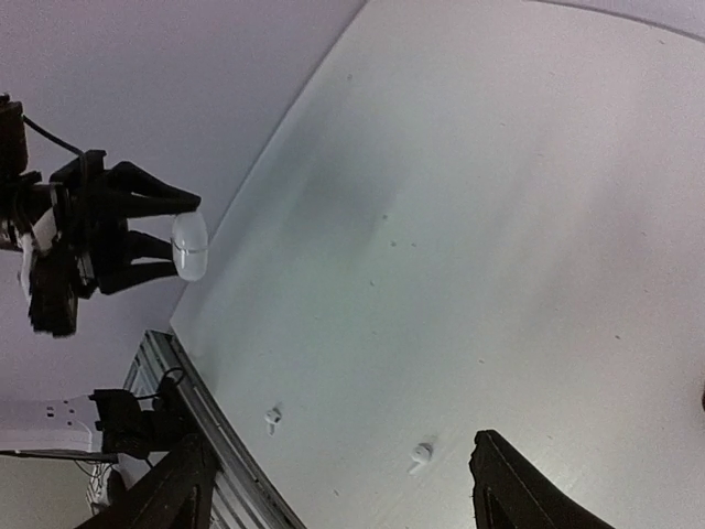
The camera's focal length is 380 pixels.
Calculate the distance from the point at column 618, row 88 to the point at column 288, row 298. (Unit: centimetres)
The distance separating the point at column 618, row 88 and the point at column 288, row 298 is roughly 45.6 centimetres.

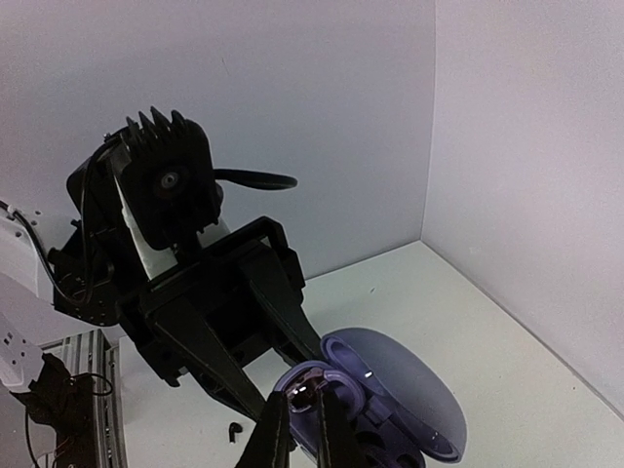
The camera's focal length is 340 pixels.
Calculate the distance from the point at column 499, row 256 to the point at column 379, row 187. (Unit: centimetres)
The distance separating the point at column 499, row 256 and the point at column 379, row 187 is roughly 28.0 centimetres.

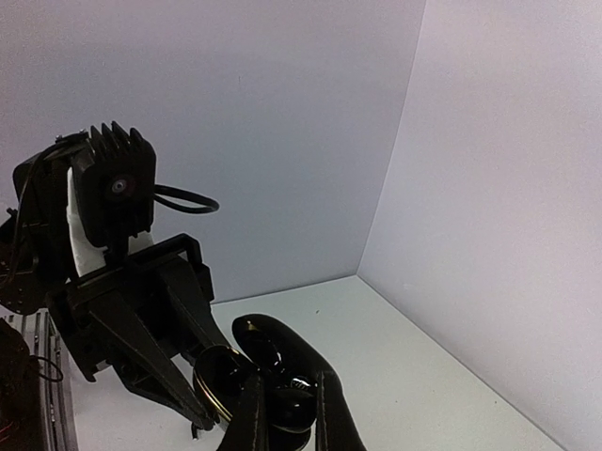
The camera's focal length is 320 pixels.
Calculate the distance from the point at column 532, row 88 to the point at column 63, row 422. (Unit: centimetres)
The distance separating the point at column 532, row 88 and the point at column 63, row 422 is roughly 92.8 centimetres.

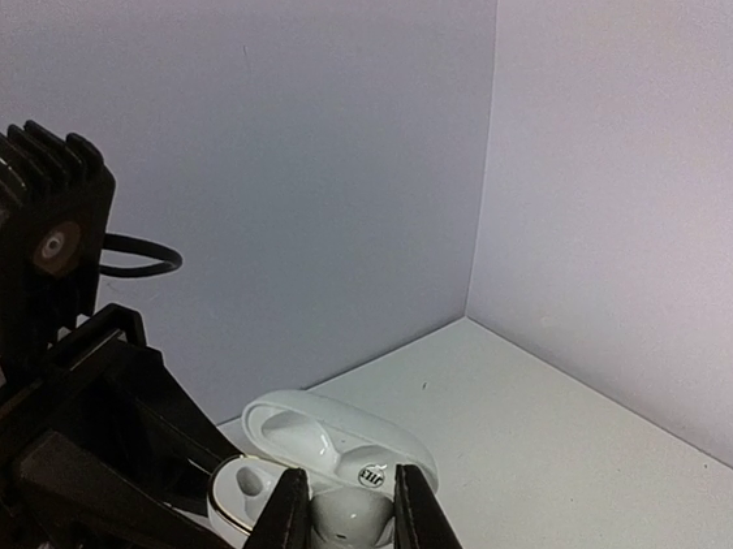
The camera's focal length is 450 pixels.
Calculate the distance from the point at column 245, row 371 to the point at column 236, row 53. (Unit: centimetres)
The distance separating the point at column 245, row 371 and the point at column 236, row 53 is roughly 37.1 centimetres.

